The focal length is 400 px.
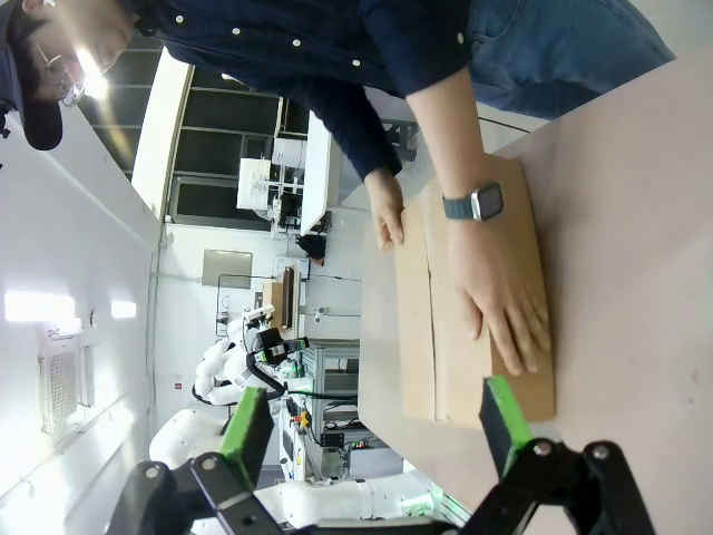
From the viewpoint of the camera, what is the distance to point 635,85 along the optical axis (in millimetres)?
335

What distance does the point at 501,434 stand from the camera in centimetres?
12.4

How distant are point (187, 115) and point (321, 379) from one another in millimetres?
4705

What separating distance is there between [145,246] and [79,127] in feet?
7.913

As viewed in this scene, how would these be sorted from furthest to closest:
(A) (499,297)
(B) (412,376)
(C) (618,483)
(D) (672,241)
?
(B) (412,376)
(A) (499,297)
(D) (672,241)
(C) (618,483)

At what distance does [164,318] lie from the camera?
5070 mm

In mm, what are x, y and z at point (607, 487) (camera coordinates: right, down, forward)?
(67, 57, 83)

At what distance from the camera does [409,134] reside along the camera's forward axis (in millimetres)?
2815

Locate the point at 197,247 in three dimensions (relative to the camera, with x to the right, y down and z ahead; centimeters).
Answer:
(-219.2, -38.7, 524.5)

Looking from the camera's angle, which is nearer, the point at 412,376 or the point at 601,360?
the point at 601,360

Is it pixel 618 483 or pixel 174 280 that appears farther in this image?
pixel 174 280

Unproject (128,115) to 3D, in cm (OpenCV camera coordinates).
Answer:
(-313.4, -220.2, 461.4)

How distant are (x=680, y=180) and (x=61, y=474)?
3.396 m

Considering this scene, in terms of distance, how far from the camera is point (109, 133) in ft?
14.876

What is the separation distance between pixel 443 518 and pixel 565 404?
2.004ft

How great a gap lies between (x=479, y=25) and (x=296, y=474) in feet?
7.877

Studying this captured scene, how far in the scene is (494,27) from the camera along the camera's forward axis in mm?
502

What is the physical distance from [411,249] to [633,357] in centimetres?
38.6

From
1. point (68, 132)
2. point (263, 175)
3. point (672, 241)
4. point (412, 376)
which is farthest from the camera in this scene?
point (263, 175)

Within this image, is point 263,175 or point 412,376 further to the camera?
point 263,175

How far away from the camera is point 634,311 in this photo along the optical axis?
0.348 m

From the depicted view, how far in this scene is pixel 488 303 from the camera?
1.395ft

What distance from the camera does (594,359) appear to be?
1.295ft
